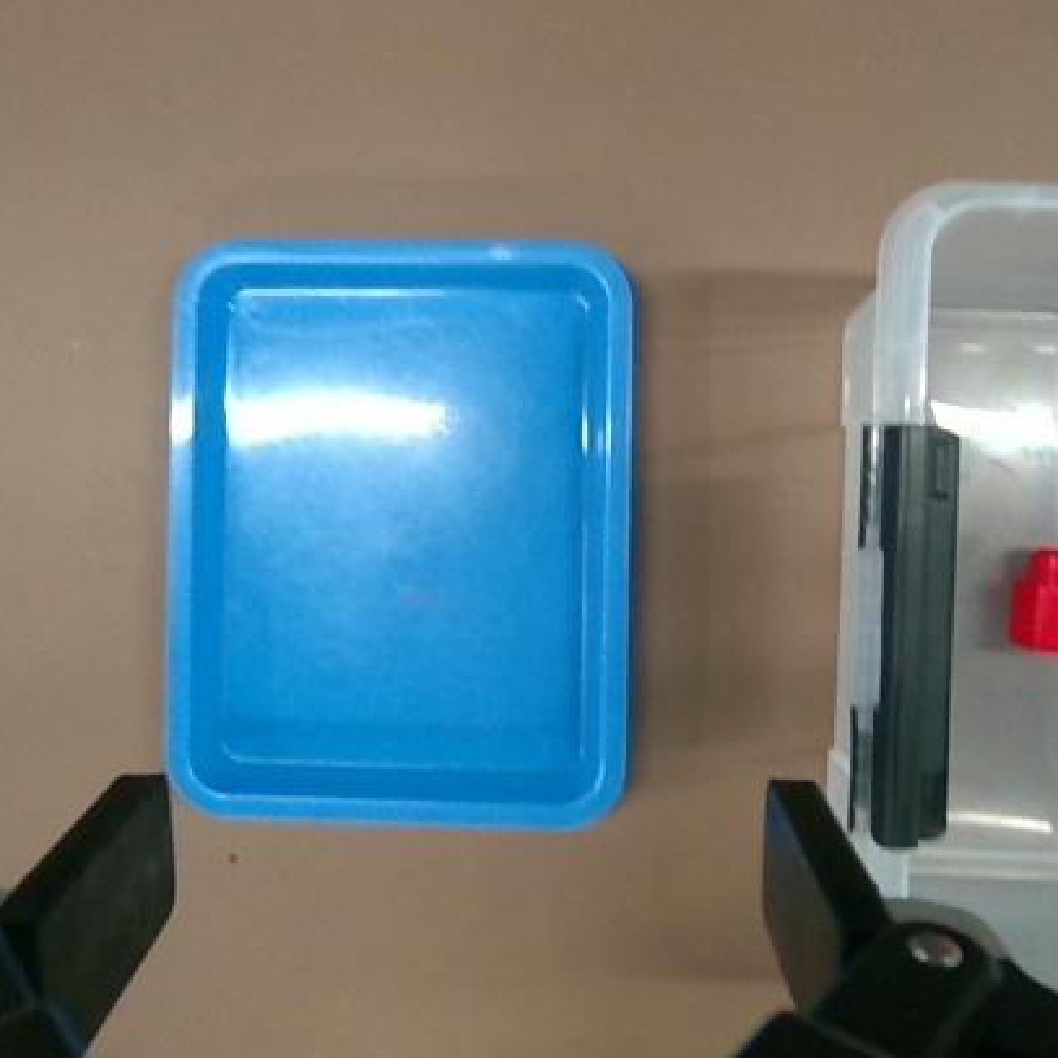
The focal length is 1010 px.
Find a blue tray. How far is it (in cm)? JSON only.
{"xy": [404, 414], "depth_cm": 60.2}
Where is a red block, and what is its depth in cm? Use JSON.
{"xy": [1051, 622], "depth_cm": 54.6}
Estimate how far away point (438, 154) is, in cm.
60.4
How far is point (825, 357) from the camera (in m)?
0.594
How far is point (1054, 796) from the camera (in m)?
0.583
